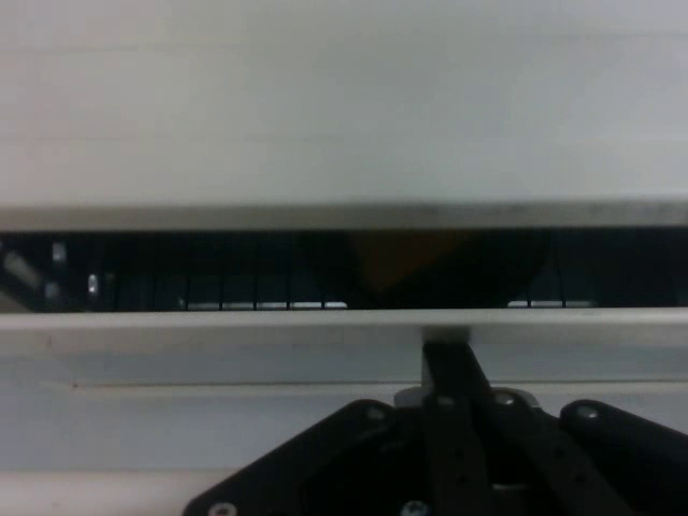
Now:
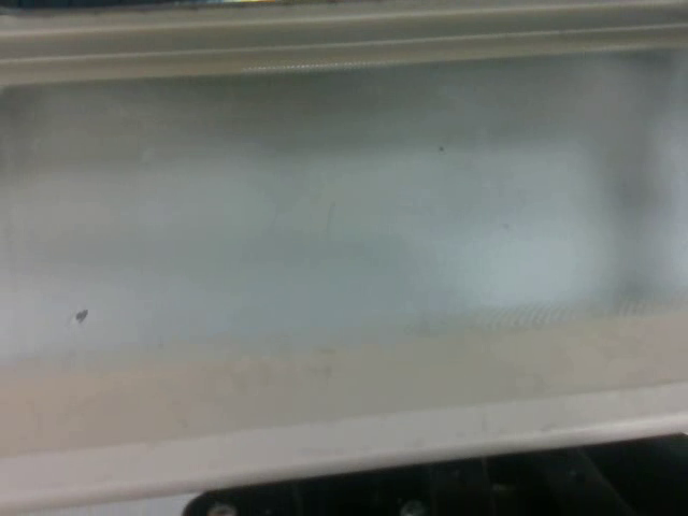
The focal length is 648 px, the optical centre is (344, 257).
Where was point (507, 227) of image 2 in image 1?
out of view
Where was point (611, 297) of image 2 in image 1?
out of view
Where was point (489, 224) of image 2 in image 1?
out of view
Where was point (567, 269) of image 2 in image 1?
out of view
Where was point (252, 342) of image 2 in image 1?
out of view
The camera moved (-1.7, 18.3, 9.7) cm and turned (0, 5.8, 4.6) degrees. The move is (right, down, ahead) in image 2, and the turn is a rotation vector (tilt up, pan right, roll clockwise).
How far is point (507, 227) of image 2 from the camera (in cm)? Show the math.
Match in image 1: out of view, so can't triangulate
Depth by eye ~ 32.5 cm
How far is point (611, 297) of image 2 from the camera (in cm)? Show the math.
Match in image 1: out of view, so can't triangulate
Depth by eye ~ 31.5 cm
